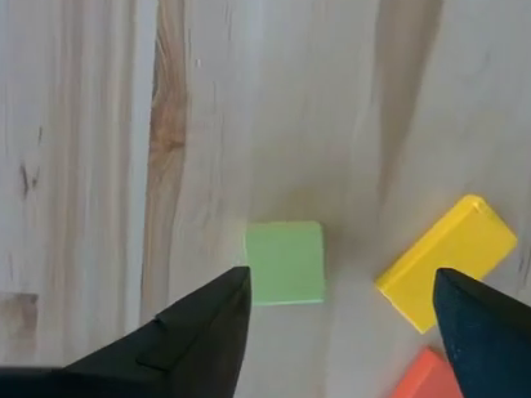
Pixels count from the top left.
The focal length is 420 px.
10 millimeters of clearance, enough for the green block? Answer yes or no. -> No
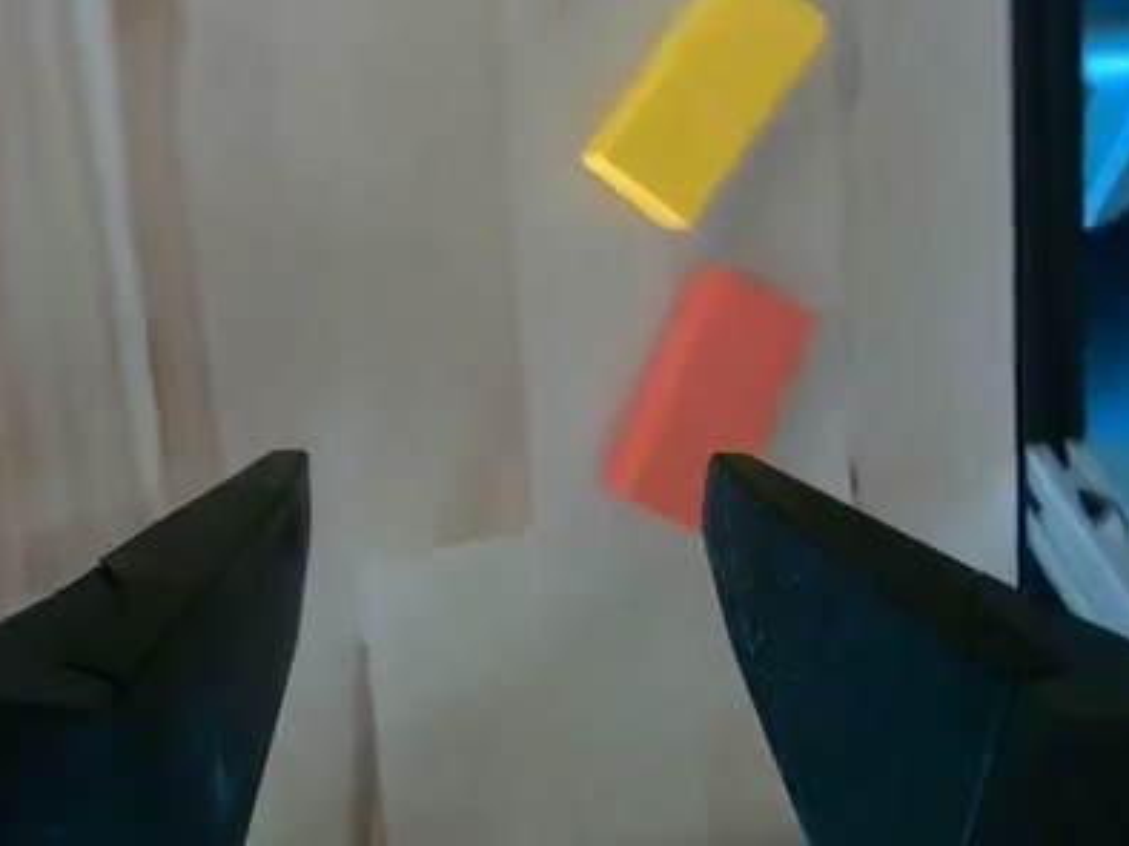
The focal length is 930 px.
50 millimeters of clearance, enough for the red block at [709, 402]? Answer yes or no. -> Yes
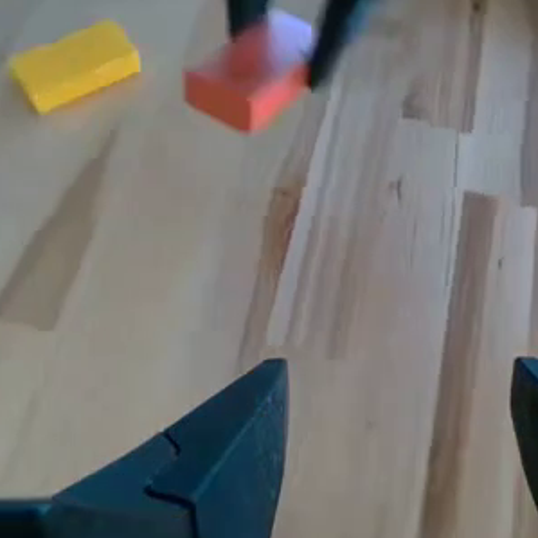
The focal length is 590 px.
70 millimeters of clearance, enough for the yellow block at [62, 71]? Answer yes or no. -> Yes
